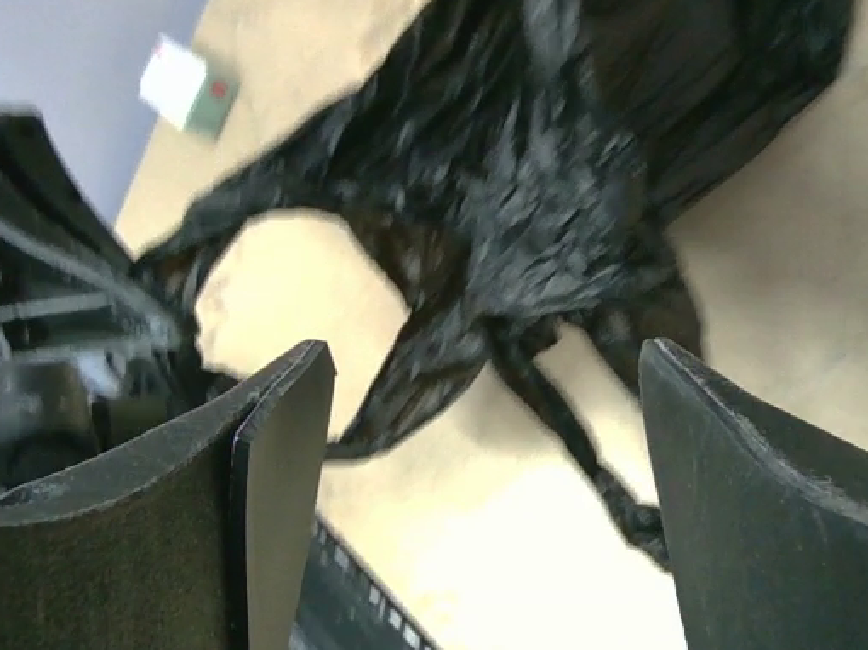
Query: How far is the black bag at (596, 75) in front of your fingers, counting only the direction they point?
Result: About 9.6 cm, forward only.
Query: Left/right offset of the black bag at (596, 75) with respect to the end effector?
Result: 3.2 cm to the right, roughly.
